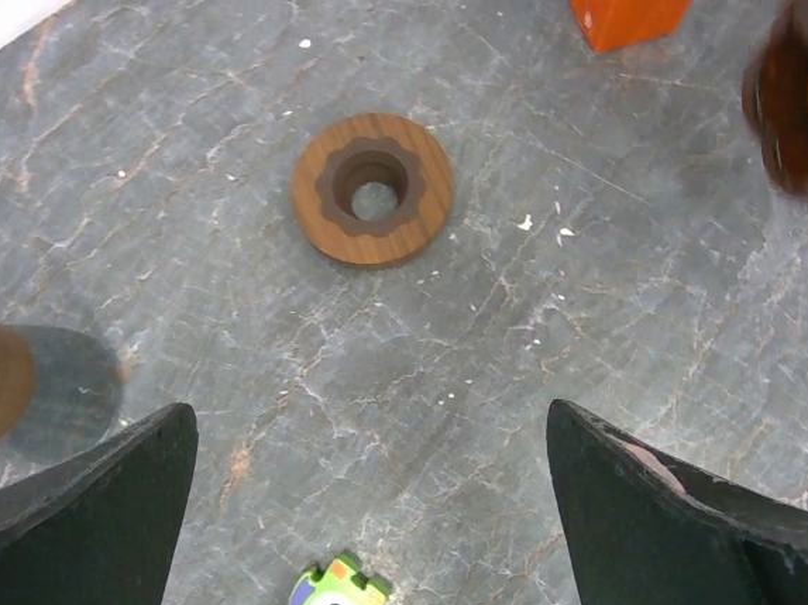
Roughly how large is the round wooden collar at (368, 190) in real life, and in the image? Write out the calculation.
Physical size: about 9.8 cm
Edges: (291, 190), (451, 190)
Size in the image = 451 - 291 = 160 px
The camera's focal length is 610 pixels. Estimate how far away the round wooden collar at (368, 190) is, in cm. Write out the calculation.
Depth = focal length * physical size / size in the image = 610 * 9.8 / 160 = 37.4 cm
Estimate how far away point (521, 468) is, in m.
0.353
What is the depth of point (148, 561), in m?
0.117
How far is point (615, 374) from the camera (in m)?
0.358
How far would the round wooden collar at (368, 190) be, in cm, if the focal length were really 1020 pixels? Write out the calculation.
Depth = focal length * physical size / size in the image = 1020 * 9.8 / 160 = 62.5 cm
